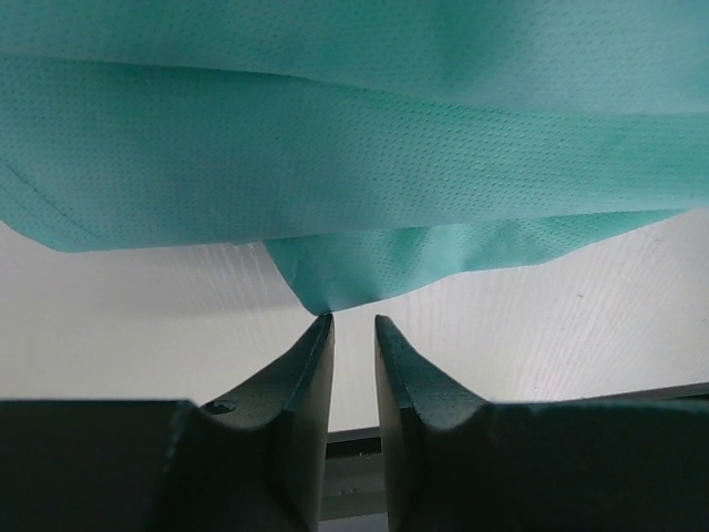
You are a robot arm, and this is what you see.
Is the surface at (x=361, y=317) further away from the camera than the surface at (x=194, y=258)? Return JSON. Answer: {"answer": true}
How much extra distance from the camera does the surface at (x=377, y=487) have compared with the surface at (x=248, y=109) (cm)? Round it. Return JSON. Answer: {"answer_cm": 23}
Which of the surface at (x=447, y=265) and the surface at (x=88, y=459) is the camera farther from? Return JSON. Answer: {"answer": "surface at (x=447, y=265)"}
